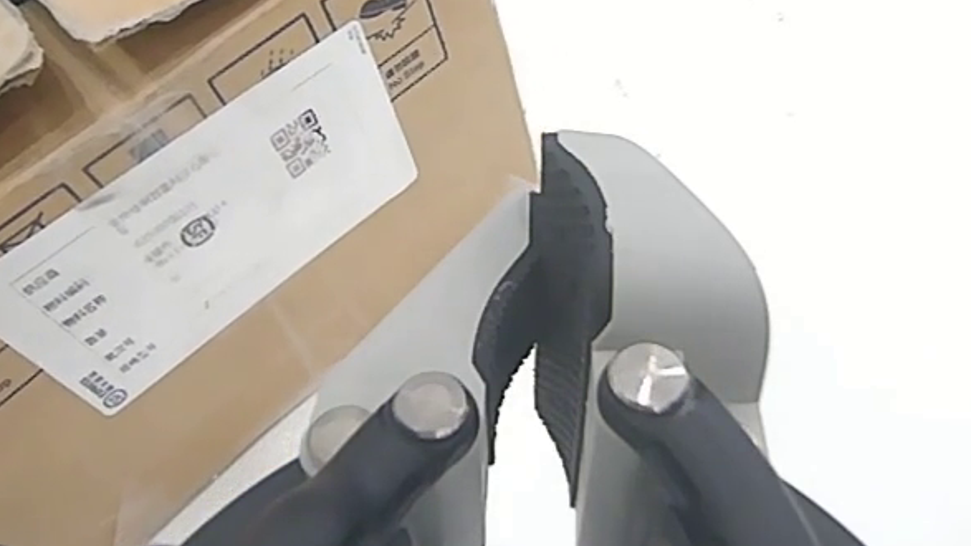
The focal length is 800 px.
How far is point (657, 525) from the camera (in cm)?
8.1
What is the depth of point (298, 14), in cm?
22.0
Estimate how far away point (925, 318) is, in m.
0.293
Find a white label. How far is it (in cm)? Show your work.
Location: (126, 283)
Endpoints: (25, 357), (390, 106)
Size in pixels = √((390 − 25)² + (357 − 106)²) = 443 px
Physical size ≈ 12.7 cm
Depth = focal length × physical size / size in pixels = 800 × 12.7 / 443 = 22.9 cm
